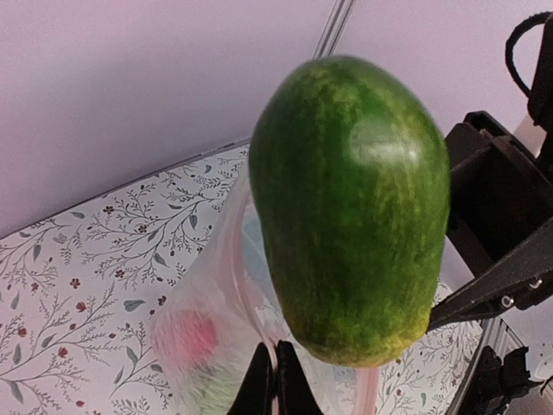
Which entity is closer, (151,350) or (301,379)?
(301,379)

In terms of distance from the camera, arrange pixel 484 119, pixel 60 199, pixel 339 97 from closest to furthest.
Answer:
pixel 339 97, pixel 484 119, pixel 60 199

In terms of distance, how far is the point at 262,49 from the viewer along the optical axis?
1.715 ft

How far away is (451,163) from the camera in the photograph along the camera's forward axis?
111mm

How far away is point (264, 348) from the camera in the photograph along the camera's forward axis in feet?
0.279

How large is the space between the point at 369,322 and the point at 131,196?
1.684ft

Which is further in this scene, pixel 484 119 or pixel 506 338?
pixel 506 338

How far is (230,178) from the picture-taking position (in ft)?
1.944

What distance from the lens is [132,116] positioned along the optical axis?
432mm

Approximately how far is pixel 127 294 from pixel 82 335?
0.306 ft

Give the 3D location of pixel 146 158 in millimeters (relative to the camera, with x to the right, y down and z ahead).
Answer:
(-243, -87, 525)

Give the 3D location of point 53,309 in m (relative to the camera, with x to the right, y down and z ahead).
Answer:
(-0.320, 0.152, 0.327)

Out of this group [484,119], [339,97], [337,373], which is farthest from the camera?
[337,373]

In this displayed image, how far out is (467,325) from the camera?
523 millimetres

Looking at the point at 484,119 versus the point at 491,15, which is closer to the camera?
the point at 484,119

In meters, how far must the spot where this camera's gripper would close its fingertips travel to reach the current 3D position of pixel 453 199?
0.120

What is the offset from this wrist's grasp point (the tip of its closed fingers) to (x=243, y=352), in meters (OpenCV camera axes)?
(-0.039, 0.137, 0.248)

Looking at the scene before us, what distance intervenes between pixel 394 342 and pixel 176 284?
0.396m

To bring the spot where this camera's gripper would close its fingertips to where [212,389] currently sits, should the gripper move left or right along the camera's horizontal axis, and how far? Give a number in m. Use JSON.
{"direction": "left", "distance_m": 0.078}

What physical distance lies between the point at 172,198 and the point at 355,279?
0.504 metres

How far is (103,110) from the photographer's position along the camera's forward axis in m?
0.382

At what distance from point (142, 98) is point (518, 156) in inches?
18.84

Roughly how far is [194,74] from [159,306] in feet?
1.245

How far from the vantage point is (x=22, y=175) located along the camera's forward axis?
0.335m

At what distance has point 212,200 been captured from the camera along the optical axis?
0.545m

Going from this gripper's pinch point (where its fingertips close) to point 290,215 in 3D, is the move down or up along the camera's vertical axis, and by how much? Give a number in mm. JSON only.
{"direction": "up", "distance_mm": 50}

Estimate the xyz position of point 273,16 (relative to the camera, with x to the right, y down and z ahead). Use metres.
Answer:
(0.000, -0.346, 0.470)
